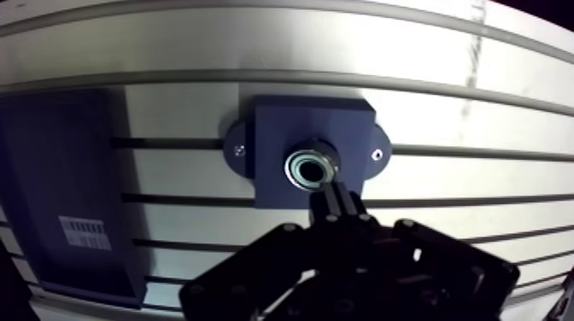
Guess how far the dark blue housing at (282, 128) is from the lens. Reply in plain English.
Along the camera's viewing axis, the dark blue housing at (282, 128) is 7.9 in out.
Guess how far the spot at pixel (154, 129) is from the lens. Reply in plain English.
Along the camera's viewing axis, the spot at pixel (154, 129) is 8.8 in out.
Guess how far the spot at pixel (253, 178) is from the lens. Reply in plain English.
Along the camera's viewing axis, the spot at pixel (253, 178) is 9.2 in out.
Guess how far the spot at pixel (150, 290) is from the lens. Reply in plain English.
Along the camera's viewing axis, the spot at pixel (150, 290) is 12.2 in out.
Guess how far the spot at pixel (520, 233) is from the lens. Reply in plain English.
Along the camera's viewing axis, the spot at pixel (520, 233) is 11.5 in out.
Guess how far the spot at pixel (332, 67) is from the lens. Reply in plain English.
Along the camera's viewing axis, the spot at pixel (332, 67) is 8.1 in out.
